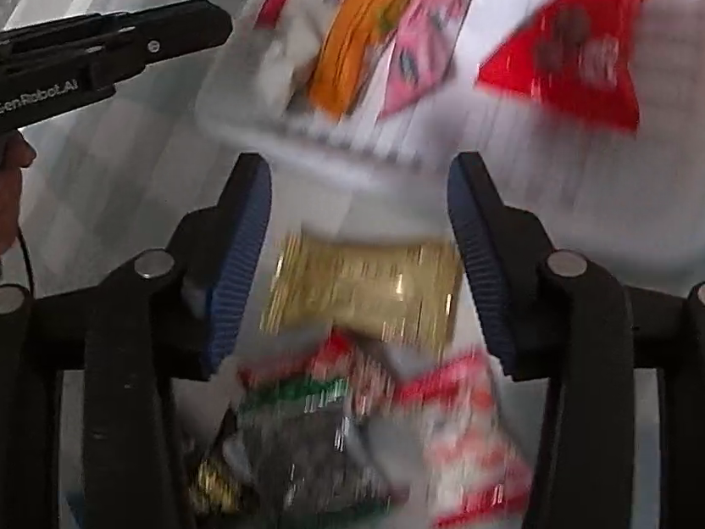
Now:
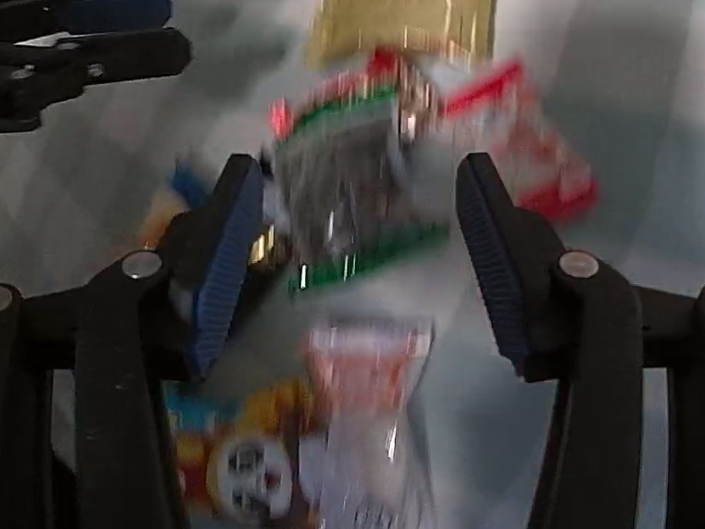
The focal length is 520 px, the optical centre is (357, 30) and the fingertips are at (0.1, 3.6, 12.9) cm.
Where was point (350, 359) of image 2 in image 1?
out of view
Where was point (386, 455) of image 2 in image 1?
out of view
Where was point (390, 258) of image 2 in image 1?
[346, 525]
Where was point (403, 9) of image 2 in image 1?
[360, 285]
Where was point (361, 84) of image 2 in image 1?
[317, 368]
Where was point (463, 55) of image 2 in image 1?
[419, 342]
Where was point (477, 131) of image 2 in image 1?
[428, 431]
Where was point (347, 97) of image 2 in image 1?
[303, 378]
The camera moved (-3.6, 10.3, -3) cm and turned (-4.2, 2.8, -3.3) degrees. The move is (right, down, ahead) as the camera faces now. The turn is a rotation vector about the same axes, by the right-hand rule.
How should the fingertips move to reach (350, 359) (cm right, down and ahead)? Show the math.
In image 1: out of view, so can't triangulate
Depth by eye ≈ 16.5 cm
Right of the camera ≈ -0.3 cm
Down from the camera ≈ 12.2 cm
From the fingertips = (right, down, depth) − fingertips = (-0.3, 12.2, 16.5) − (0.1, 3.6, 12.9) = (-0.4, 8.6, 3.6) cm
If I closed now, would that point be between the fingertips? no
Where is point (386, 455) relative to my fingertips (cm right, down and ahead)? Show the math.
In image 1: out of view, so can't triangulate
Depth by eye ≈ 14.2 cm
Right of the camera ≈ 1.1 cm
Down from the camera ≈ 15.5 cm
From the fingertips = (right, down, depth) − fingertips = (1.1, 15.5, 14.2) − (0.1, 3.6, 12.9) = (1.0, 11.9, 1.3) cm
If I closed now, would that point be between the fingertips? no
